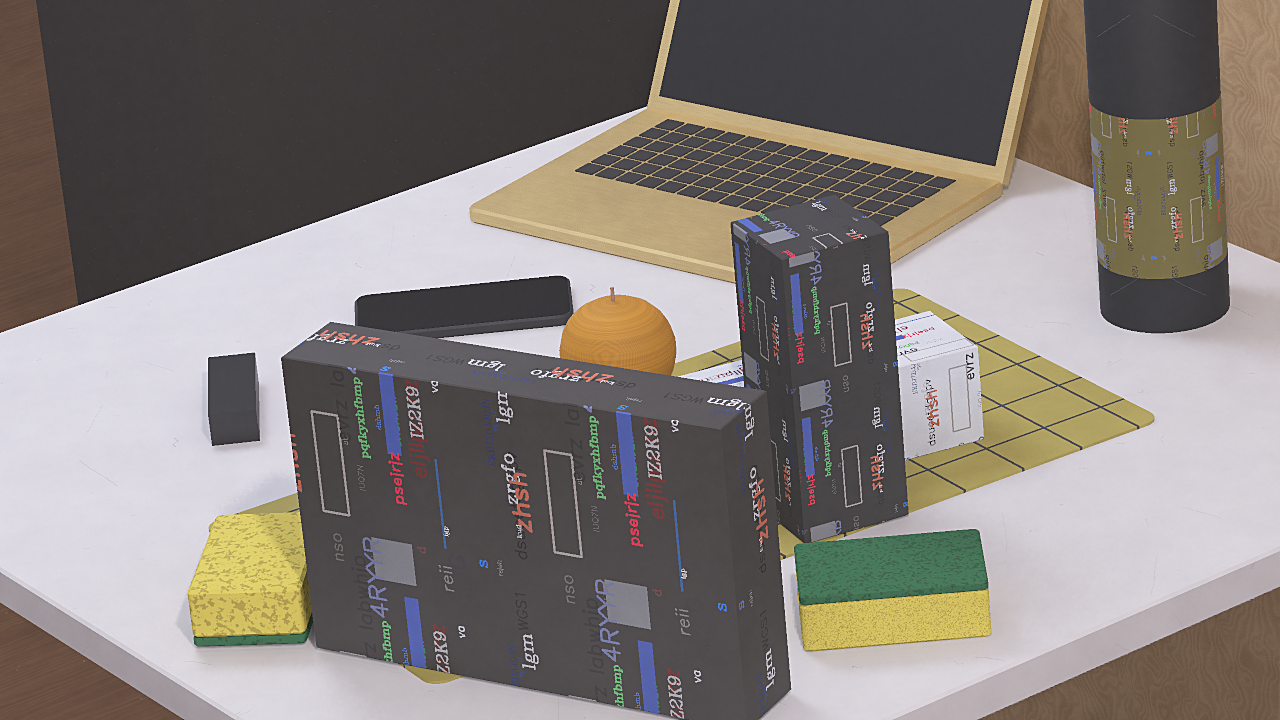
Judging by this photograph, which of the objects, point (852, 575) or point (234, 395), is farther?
point (234, 395)

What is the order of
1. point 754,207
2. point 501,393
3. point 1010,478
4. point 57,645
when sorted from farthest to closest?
point 57,645, point 754,207, point 1010,478, point 501,393

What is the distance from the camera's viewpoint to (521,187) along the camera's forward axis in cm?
392.8

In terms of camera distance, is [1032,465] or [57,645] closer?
[1032,465]

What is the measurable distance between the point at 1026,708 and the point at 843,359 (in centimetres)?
97.2

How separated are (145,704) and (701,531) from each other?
167.1cm

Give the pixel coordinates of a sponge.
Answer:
(892, 590)

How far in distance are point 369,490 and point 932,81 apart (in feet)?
2.689

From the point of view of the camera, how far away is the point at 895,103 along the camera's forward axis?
3921 mm

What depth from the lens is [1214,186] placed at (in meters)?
3.602

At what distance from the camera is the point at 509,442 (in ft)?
10.370

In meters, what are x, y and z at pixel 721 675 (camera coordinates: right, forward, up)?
(0.048, 3.151, -0.184)

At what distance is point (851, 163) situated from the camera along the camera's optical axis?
12.841 ft

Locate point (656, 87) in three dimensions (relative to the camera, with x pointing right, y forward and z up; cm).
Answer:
(1.2, 405.0, 20.5)

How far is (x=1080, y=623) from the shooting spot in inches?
128.03

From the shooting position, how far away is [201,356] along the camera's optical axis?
12.233 feet

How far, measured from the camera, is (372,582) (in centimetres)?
325.9

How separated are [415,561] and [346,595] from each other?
0.062 metres
